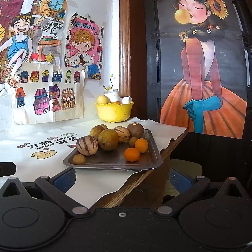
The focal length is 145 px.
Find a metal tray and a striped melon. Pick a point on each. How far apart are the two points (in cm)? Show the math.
Metal tray: at (152, 155), depth ~ 31.9 cm
Striped melon: at (87, 145), depth ~ 32.7 cm
Offset across the image ~ 14.9 cm
Depth offset = 32.7 - 31.9 = 0.8 cm
Straight-line distance = sqrt(offset across the image**2 + depth offset**2) = sqrt(14.9**2 + 0.8**2) = 14.9 cm
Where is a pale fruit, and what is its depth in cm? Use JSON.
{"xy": [103, 100], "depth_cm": 67.6}
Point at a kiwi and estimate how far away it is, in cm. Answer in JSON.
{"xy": [135, 130], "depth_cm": 44.5}
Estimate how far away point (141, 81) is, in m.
0.911
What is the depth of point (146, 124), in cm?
68.7
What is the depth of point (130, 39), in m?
0.743
